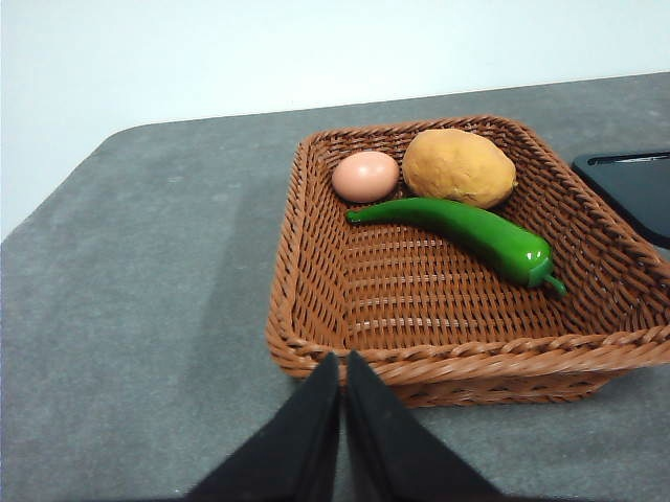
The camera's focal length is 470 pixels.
distance camera to the orange round fruit at (460, 167) - 0.358m.
distance camera to the green pepper at (472, 230) - 0.319m.
distance camera to the pale pink egg-like fruit at (366, 176) - 0.397m.
distance camera to the wicker basket at (313, 313) - 0.257m.
the pale pink egg-like fruit at (366, 176) est. width - 0.057m.
